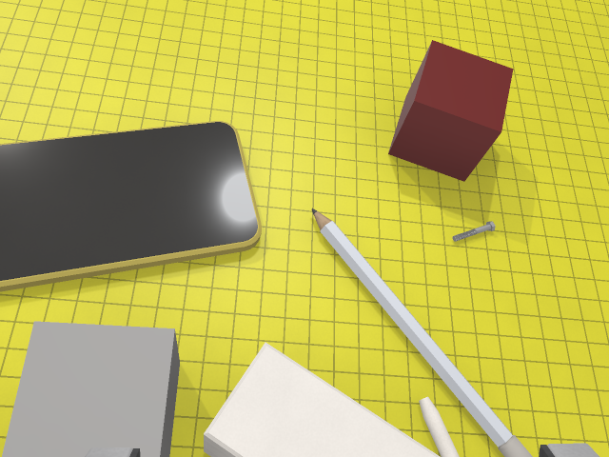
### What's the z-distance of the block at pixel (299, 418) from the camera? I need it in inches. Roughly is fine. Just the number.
7

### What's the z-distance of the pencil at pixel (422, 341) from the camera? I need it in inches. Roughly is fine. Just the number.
10

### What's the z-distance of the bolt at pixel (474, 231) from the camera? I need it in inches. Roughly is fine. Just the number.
11

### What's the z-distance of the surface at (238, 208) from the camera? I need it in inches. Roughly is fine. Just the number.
11

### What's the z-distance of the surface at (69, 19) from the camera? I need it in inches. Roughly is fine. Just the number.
12

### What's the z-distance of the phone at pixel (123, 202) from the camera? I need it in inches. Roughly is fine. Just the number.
10

